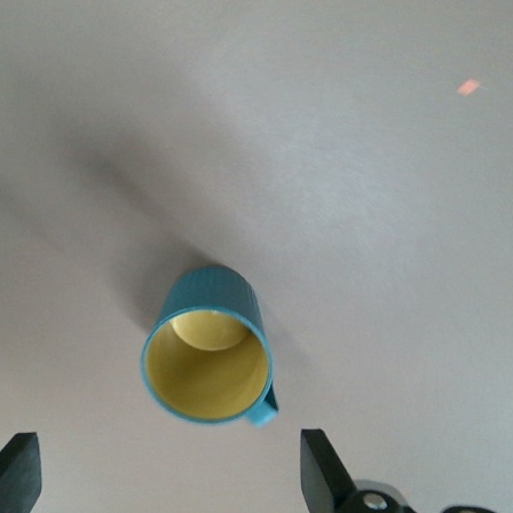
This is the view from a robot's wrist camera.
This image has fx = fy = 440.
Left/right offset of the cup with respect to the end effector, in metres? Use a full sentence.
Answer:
The off-center distance of the cup from the gripper centerline is 0.017 meters to the right.
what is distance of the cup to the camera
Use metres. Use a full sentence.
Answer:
The cup has a depth from the camera of 0.353 meters.
